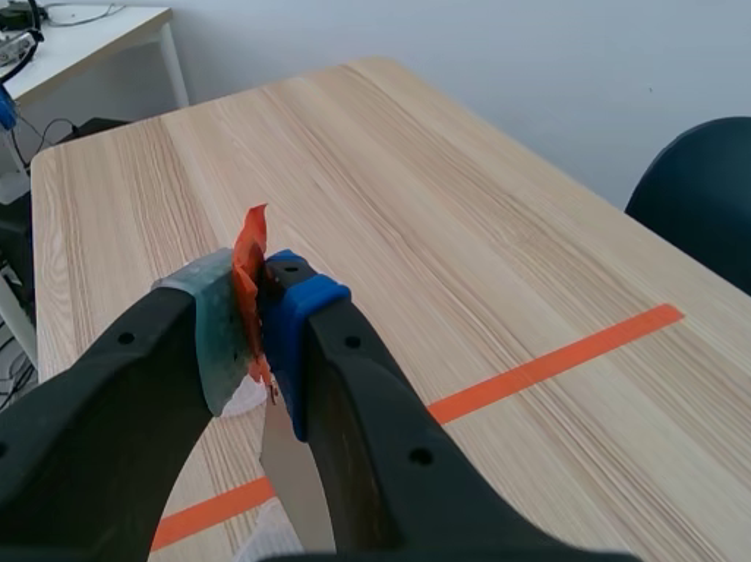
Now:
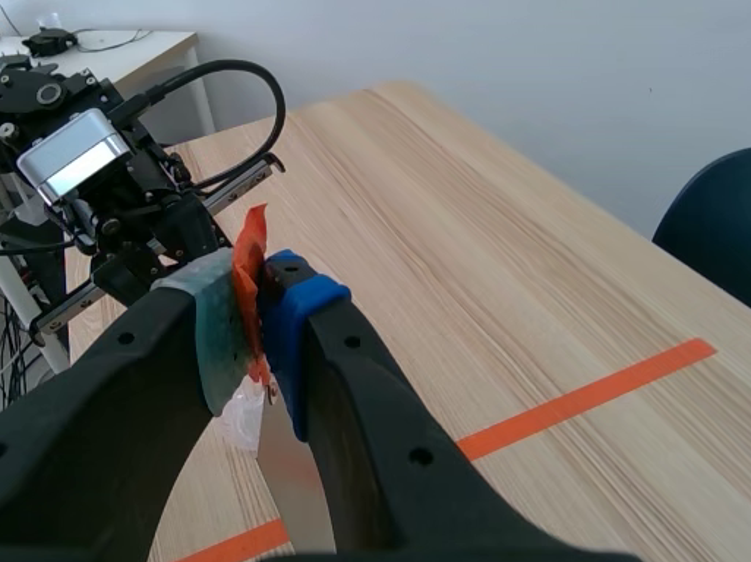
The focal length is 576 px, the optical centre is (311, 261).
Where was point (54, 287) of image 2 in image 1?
[25, 267]
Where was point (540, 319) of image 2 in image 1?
[513, 287]
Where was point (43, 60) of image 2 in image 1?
[11, 34]
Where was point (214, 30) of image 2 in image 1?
[189, 5]
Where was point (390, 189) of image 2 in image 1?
[364, 161]
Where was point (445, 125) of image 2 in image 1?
[421, 99]
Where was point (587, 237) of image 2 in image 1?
[560, 208]
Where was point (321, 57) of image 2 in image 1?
[297, 34]
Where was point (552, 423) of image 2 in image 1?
[523, 387]
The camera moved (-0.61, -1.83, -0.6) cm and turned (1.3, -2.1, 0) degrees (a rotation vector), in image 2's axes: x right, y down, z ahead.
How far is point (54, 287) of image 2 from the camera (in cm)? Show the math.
Same point in image 1: (25, 267)
Lens distortion: small
Without the rotation = (25, 267) rotated by (-1.3, 2.1, 0) degrees = (51, 280)
Shift in y = 280 - 287 = -7 px, too small to triangulate
Depth by eye ≈ 134.5 cm
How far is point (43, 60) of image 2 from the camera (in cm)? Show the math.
Same point in image 1: (11, 34)
Lens distortion: small
Without the rotation = (11, 34) rotated by (-1.3, 2.1, 0) degrees = (40, 53)
Shift in y = 53 - 60 = -7 px, too small to triangulate
Depth by eye ≈ 138.0 cm
